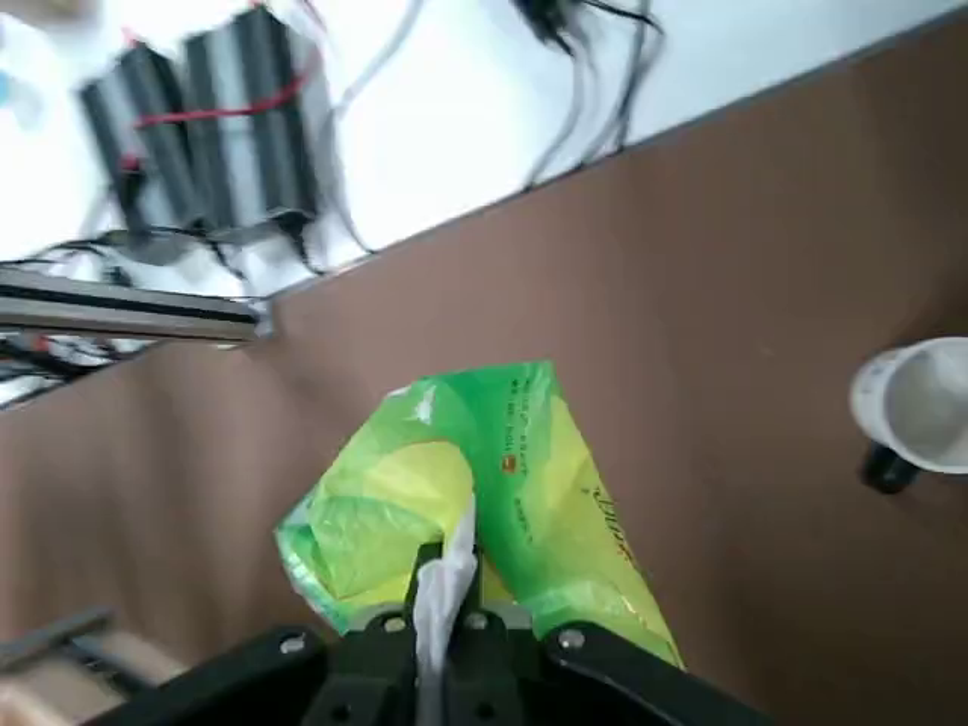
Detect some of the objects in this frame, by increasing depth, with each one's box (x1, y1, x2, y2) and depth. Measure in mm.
1. green yellow plastic package: [277, 361, 682, 667]; 153 mm
2. metal aluminum bar: [0, 269, 260, 342]; 445 mm
3. white mug: [850, 337, 968, 473]; 480 mm
4. metal aluminum bar: [0, 608, 110, 673]; 497 mm
5. black power adapter: [185, 5, 321, 237]; 639 mm
6. black power adapter: [80, 42, 204, 263]; 682 mm

